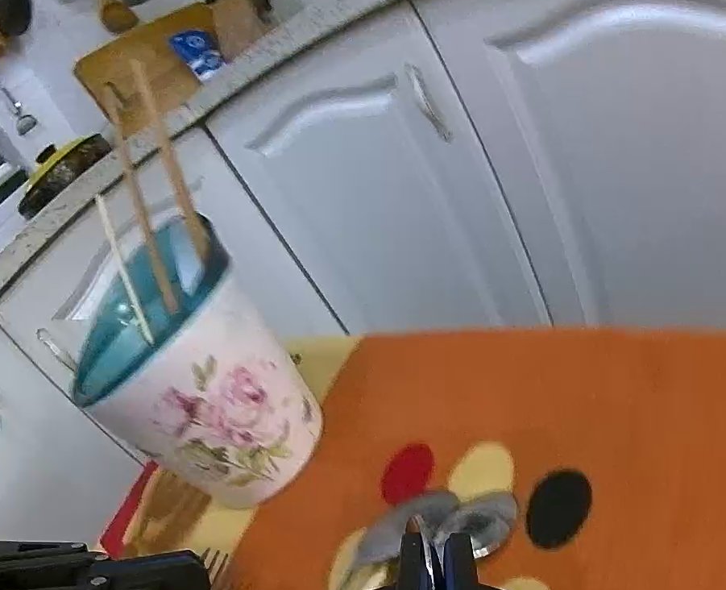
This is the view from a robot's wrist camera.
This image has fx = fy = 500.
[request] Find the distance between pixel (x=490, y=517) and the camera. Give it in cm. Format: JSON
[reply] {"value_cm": 18.2}
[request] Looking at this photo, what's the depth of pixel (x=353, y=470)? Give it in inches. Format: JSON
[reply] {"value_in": 9.9}
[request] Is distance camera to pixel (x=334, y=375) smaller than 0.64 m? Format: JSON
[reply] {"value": true}
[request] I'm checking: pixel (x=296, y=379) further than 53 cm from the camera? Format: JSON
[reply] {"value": false}
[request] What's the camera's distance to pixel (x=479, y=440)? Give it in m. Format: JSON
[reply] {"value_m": 0.224}
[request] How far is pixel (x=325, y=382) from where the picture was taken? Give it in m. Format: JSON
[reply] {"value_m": 0.332}
